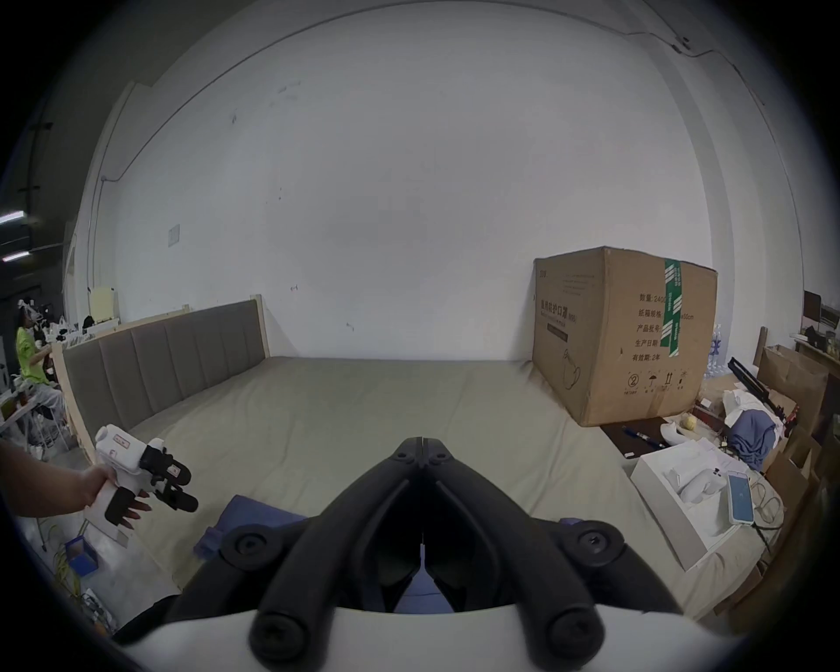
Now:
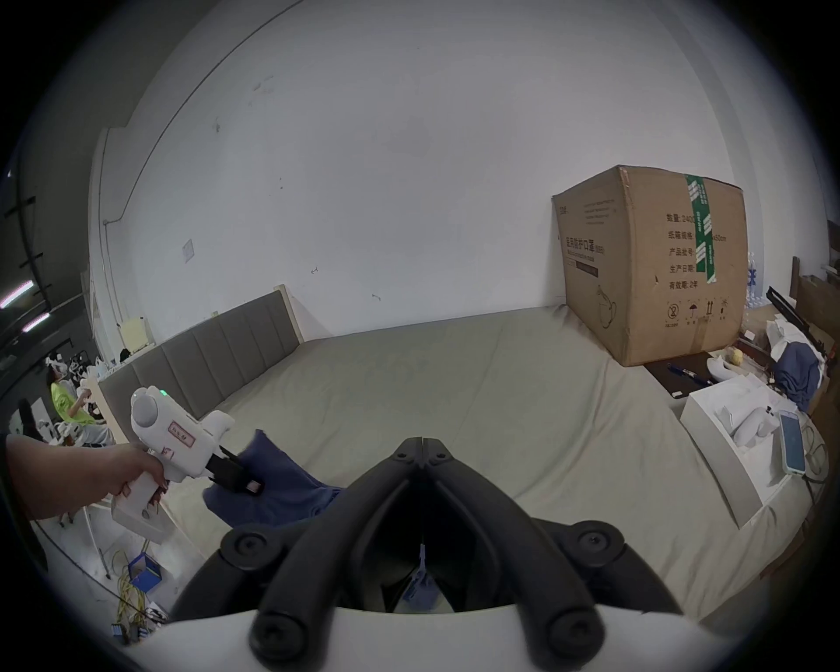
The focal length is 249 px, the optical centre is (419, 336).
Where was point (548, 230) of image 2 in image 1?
[525, 289]
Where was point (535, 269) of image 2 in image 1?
[507, 324]
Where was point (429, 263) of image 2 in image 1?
[408, 303]
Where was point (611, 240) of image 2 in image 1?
[584, 311]
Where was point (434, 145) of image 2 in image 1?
[435, 190]
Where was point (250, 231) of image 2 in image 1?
[239, 232]
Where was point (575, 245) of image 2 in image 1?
[549, 309]
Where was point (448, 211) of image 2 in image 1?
[435, 256]
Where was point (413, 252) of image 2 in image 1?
[394, 289]
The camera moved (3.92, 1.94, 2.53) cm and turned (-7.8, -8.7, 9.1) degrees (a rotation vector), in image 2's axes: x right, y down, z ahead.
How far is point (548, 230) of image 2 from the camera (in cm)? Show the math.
Same point in image 1: (525, 289)
Lens distortion: too large to triangulate
Estimated depth ≈ 94.1 cm
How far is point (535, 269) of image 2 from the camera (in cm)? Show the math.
Same point in image 1: (507, 324)
Lens distortion: too large to triangulate
Estimated depth ≈ 102.5 cm
